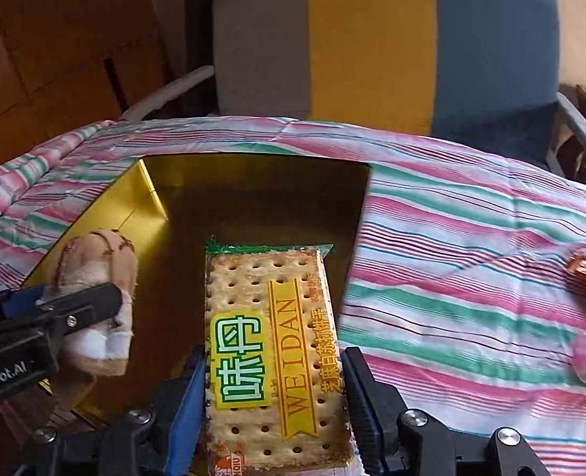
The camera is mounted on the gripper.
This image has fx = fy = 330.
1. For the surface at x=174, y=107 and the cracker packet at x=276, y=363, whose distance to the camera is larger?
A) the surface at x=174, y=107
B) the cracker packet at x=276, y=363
A) the surface at x=174, y=107
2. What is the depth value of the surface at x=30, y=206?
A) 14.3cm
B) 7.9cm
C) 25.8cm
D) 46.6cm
D) 46.6cm
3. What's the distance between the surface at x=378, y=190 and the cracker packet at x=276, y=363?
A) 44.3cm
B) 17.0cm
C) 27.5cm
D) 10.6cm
C) 27.5cm
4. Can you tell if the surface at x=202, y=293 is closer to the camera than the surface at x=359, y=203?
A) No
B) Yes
B) Yes
